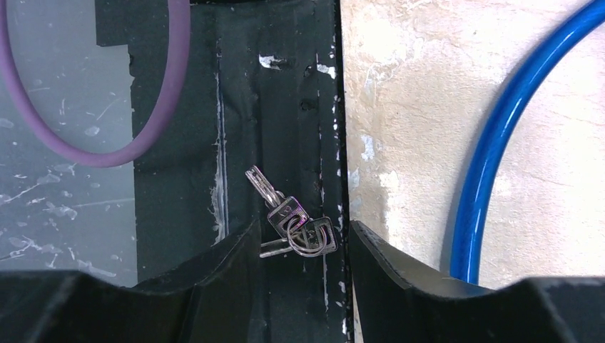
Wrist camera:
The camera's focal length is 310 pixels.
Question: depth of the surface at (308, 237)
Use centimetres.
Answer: 15.8 centimeters

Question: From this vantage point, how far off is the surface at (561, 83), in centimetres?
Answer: 14.9 centimeters

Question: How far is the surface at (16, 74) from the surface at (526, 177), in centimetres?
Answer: 27.4 centimeters

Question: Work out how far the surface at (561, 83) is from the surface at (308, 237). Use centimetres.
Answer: 14.5 centimeters

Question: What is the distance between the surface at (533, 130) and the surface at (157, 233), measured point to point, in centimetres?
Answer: 19.8 centimeters

